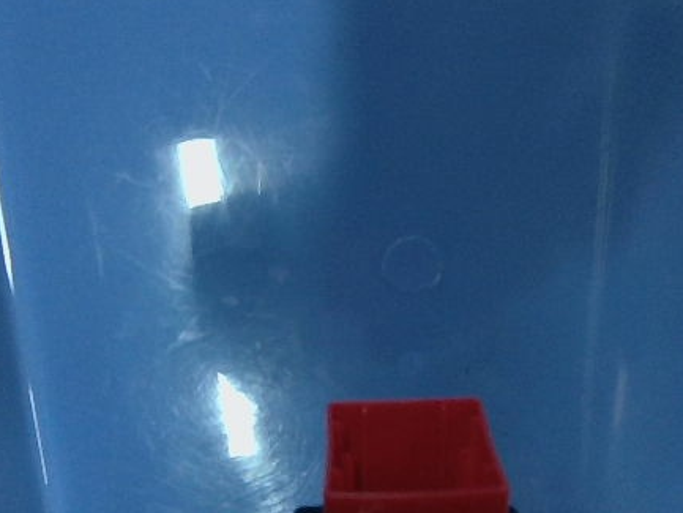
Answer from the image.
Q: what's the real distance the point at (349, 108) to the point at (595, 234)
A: 7.5 centimetres.
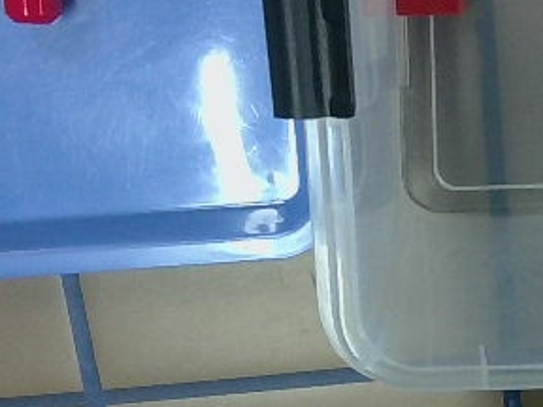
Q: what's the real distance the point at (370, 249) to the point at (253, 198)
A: 16.9 centimetres.
